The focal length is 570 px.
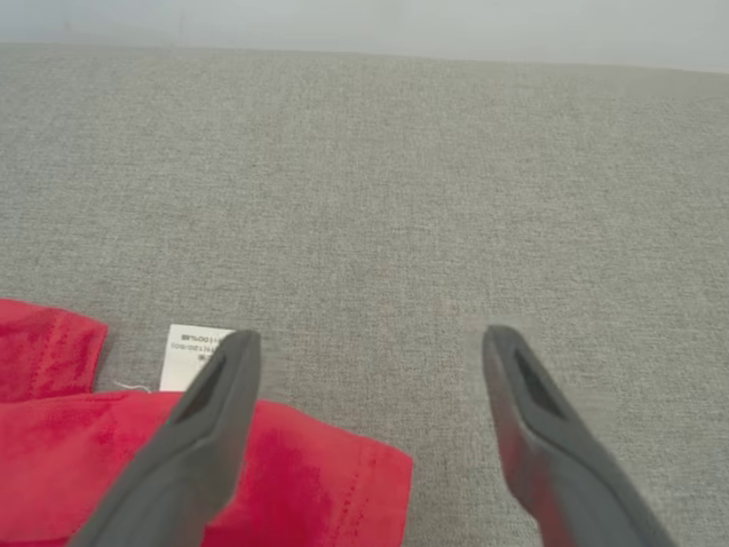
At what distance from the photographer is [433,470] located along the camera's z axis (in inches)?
7.31

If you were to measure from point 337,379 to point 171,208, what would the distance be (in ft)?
0.379

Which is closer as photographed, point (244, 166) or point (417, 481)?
point (417, 481)

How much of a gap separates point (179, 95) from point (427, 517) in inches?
10.40

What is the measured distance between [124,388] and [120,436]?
0.135 feet

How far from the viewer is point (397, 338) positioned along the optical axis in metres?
0.219

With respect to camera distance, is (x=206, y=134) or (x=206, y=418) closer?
(x=206, y=418)

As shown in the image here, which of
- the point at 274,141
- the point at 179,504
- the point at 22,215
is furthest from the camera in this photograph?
the point at 274,141

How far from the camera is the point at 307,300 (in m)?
0.229

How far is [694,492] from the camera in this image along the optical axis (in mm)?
183

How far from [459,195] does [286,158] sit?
0.288ft

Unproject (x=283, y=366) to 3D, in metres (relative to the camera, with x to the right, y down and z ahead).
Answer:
(-0.030, 0.035, 0.209)

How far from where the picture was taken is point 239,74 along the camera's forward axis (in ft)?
1.135

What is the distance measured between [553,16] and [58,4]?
1.425 ft

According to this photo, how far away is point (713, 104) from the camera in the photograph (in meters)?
0.355

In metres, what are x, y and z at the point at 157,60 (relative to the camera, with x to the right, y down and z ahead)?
(-0.124, -0.128, 0.356)

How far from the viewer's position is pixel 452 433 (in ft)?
0.637

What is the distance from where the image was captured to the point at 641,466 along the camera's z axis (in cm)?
18.9

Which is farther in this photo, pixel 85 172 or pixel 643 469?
pixel 85 172

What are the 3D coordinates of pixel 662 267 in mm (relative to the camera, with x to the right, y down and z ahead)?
(136, -3, 249)

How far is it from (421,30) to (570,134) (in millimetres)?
256

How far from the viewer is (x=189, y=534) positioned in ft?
0.242

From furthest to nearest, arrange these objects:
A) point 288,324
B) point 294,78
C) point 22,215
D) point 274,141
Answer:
point 294,78, point 274,141, point 22,215, point 288,324
